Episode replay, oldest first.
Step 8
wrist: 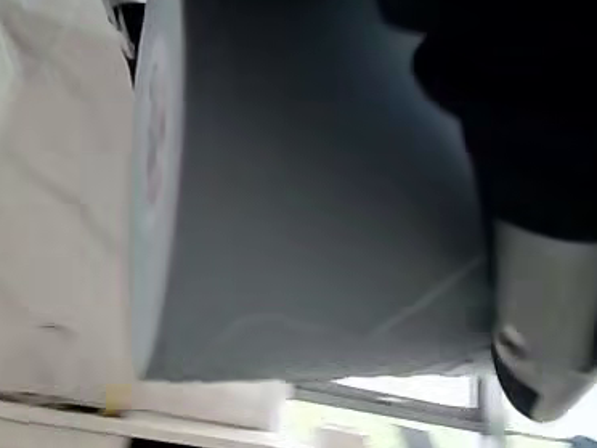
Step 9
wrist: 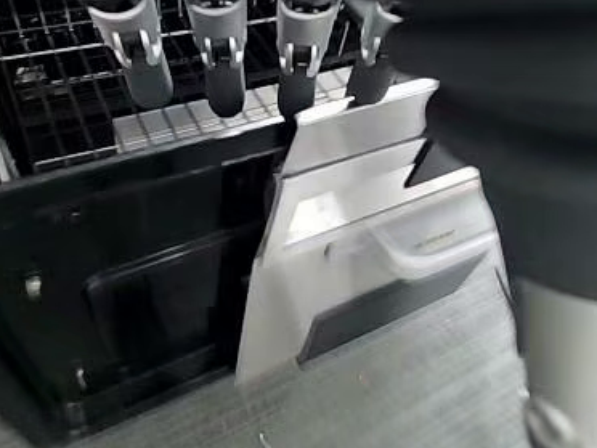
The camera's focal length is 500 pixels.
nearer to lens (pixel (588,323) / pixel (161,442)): pixel (588,323)
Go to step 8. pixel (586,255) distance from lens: 6 centimetres
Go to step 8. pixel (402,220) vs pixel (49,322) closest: pixel (402,220)
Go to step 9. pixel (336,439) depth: 73 centimetres
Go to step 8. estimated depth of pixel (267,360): 8 centimetres
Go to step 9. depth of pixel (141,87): 18 centimetres
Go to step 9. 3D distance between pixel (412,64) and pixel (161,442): 73 centimetres
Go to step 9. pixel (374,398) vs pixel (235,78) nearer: pixel (235,78)
